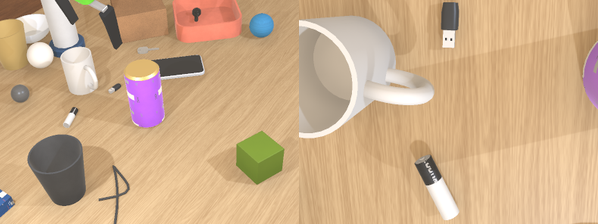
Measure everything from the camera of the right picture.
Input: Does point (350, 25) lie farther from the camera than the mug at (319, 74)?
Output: No
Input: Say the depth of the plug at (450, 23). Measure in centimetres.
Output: Estimated at 26.1 centimetres.
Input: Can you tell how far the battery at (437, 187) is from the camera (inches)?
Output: About 11.4 inches from the camera.
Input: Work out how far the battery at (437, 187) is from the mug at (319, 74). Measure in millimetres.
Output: approx 123 millimetres
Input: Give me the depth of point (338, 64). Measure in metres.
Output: Somewhere near 0.285 metres.
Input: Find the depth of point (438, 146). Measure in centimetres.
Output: The camera is 29.7 centimetres from point (438, 146).
